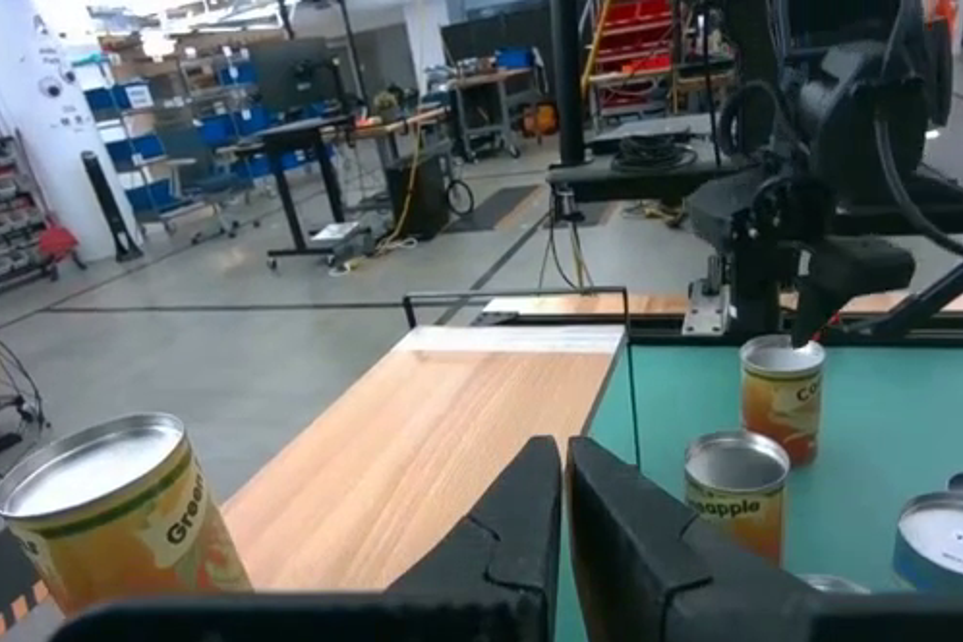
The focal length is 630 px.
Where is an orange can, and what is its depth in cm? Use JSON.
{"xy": [780, 385], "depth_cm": 51.0}
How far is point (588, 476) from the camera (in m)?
0.087
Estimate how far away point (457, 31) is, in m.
5.386
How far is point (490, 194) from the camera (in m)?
5.236
